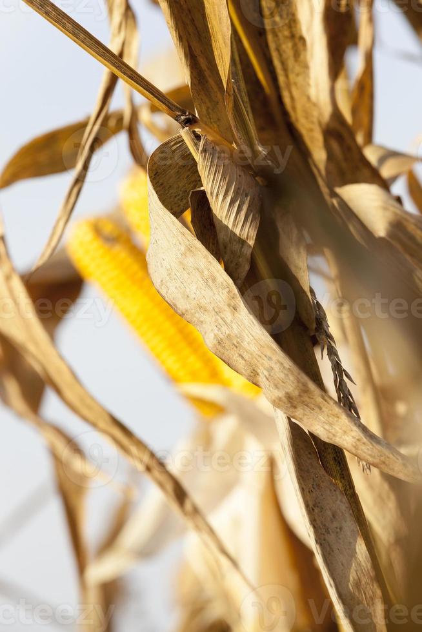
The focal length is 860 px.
The scene depth at the ripe yellow corn seen at (149, 307) is 21.1 in.
